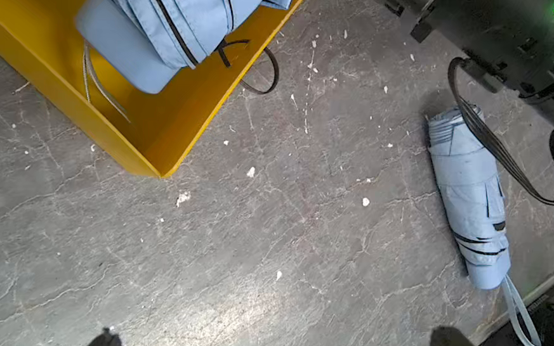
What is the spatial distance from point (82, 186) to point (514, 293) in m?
0.414

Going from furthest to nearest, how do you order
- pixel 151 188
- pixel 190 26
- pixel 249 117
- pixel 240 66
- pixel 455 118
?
pixel 455 118
pixel 249 117
pixel 151 188
pixel 240 66
pixel 190 26

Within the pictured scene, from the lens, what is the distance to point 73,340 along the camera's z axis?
0.802ft

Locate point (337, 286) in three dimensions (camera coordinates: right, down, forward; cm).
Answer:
(4.8, 8.1, 34.6)

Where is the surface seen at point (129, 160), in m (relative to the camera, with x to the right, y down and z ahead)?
(-0.075, -0.007, 0.219)

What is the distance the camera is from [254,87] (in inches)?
12.08

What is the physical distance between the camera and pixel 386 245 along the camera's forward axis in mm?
376

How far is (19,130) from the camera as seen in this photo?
8.98 inches

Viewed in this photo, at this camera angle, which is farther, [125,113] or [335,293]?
[335,293]

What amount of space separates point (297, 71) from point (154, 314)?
188 mm

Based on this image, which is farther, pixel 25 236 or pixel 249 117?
pixel 249 117

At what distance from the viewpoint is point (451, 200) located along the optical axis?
0.395 metres

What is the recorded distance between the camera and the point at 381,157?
0.375 m

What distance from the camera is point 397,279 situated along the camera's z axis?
0.382 metres

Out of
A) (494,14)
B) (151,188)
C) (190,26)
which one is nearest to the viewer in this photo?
(494,14)

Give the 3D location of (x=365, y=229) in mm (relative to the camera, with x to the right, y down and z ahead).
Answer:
(74, 42, 364)

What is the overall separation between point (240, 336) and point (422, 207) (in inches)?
8.00

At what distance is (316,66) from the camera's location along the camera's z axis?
0.338 meters

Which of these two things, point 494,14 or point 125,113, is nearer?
point 494,14

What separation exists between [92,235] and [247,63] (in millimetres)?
128

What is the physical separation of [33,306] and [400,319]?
28.3 centimetres

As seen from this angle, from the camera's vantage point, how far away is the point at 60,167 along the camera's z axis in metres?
0.239

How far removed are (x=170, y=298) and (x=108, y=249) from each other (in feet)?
0.159
